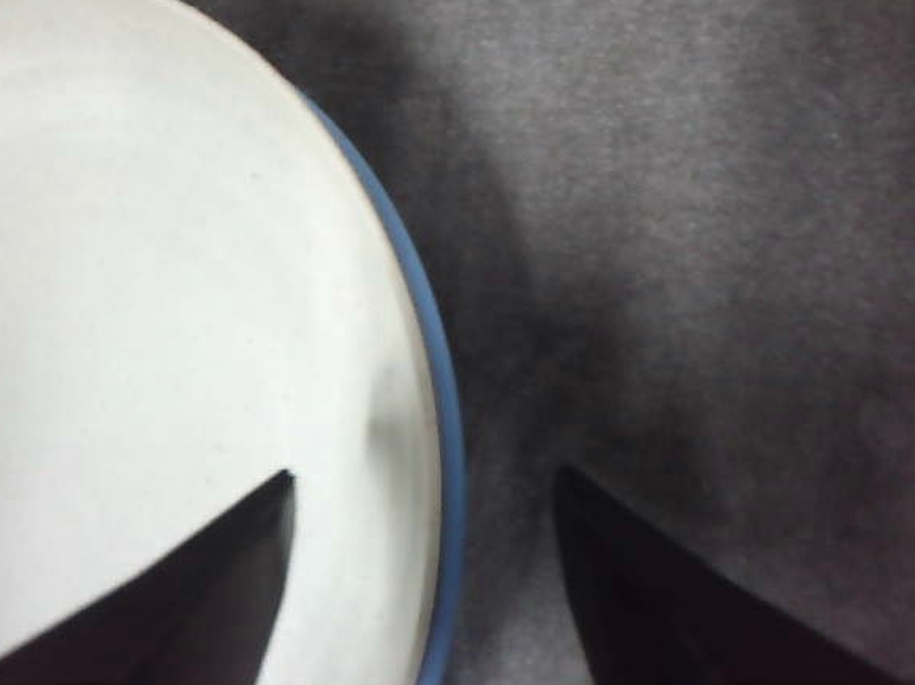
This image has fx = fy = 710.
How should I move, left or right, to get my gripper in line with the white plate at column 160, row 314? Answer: left
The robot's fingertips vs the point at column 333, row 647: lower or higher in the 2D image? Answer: higher
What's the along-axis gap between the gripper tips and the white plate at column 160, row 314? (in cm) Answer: about 5.0 cm
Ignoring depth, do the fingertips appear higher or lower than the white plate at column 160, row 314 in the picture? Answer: lower
